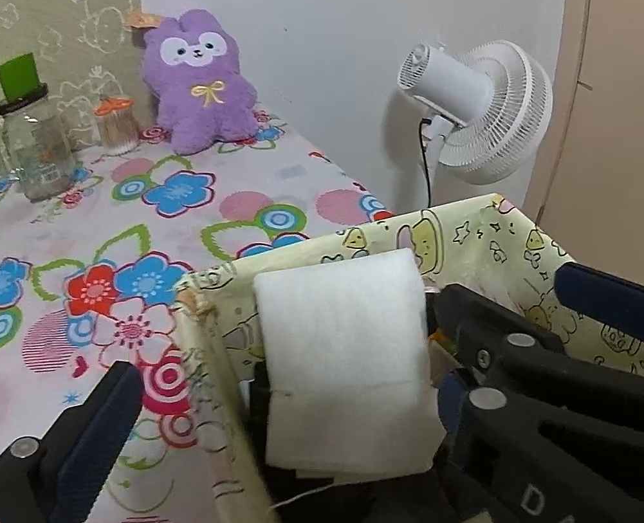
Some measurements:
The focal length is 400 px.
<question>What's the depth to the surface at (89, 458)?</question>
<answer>7.0 cm.</answer>
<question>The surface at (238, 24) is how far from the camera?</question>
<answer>54.1 cm.</answer>
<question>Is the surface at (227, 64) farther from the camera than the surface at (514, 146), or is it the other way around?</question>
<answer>The surface at (514, 146).</answer>
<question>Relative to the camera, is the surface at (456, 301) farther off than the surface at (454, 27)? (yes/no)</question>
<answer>No.</answer>
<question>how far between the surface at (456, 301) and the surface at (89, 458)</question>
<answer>11.2 cm.</answer>
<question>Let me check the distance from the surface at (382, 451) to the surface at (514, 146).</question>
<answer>59.5 cm.</answer>
